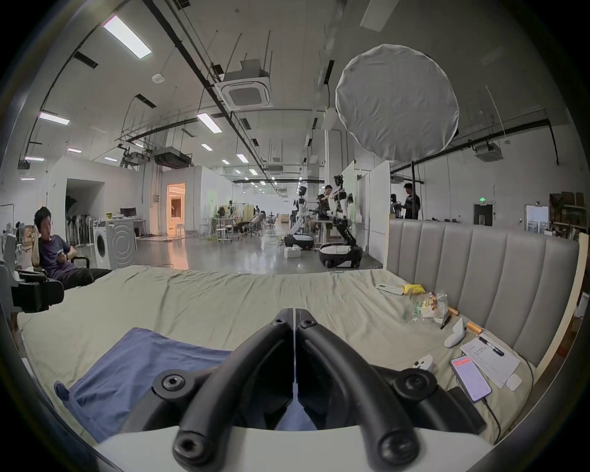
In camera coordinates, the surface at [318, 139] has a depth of 259.2 inches.
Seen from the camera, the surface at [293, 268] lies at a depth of 112.7 inches.
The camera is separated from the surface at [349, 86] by 32.8 inches.
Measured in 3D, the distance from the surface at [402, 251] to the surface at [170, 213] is 323.7 inches.
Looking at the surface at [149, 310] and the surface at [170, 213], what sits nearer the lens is the surface at [149, 310].
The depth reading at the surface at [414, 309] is 21.6 inches.
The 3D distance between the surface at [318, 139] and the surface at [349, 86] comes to 258.2 inches.
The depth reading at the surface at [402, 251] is 35.6 inches.
